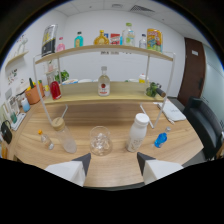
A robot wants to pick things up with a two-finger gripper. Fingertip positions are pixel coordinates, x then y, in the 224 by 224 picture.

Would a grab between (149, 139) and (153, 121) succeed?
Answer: No

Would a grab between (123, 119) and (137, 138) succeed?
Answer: No

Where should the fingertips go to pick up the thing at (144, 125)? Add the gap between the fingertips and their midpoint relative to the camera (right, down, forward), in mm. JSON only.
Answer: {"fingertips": [[129, 123], [149, 129]], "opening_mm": 60, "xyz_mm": [78, 40, 236]}

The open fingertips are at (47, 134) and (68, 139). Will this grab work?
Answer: No

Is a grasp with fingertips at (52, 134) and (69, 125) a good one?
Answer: Yes

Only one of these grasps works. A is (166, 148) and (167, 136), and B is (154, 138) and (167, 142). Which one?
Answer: B

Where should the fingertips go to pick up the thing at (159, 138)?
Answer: [[155, 136], [166, 143]]

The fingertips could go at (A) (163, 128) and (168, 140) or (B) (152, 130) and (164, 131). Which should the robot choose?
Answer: A

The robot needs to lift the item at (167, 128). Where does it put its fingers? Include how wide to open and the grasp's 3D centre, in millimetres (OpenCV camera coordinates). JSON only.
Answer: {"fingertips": [[159, 133], [170, 134]], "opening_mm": 52, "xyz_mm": [197, 78, 274]}

